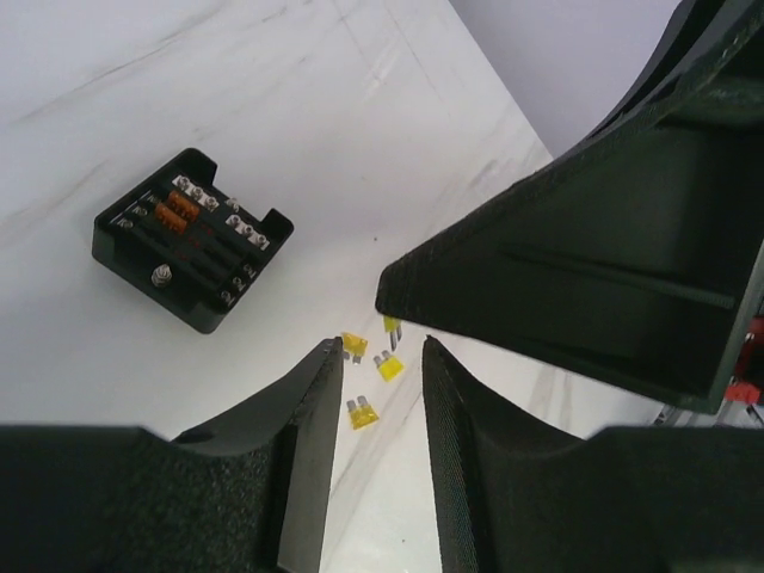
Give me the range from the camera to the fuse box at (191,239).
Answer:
Approx. 10.8 in
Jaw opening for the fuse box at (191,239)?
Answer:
Approx. 3.3 in
